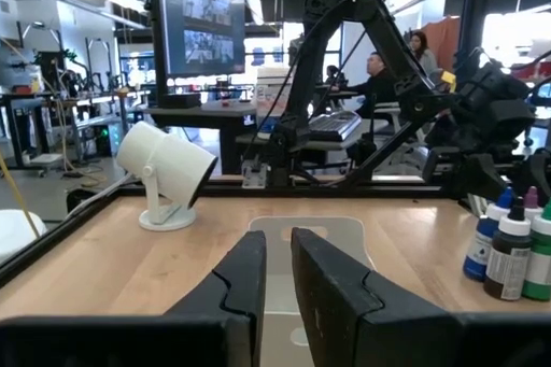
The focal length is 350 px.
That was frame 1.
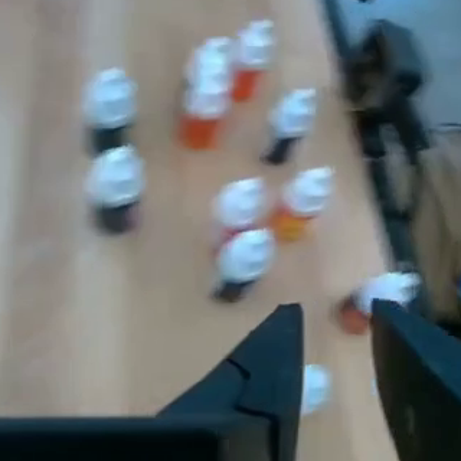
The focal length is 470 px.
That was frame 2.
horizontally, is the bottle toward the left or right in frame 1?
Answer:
right
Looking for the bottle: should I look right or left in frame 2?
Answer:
right
